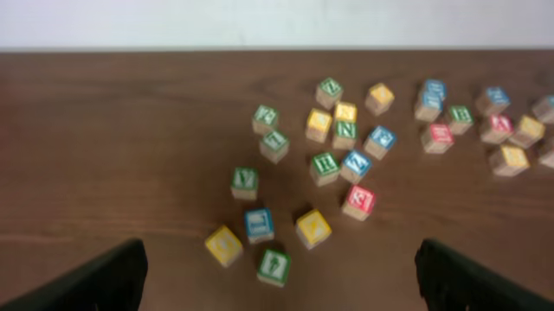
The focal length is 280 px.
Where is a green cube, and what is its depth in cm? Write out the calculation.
Pixel: (273, 265)
Opposite edges: (269, 283), (280, 251)
Size in the image = √((280 − 269)² + (283 − 251)²) = 34 px
Actual size ≈ 3.8 cm
Distance = focal length × actual size / size in the image = 280 × 3.8 / 34 = 31.3 cm
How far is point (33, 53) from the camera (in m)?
0.514
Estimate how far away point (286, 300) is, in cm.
32.1
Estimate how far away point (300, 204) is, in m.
0.381
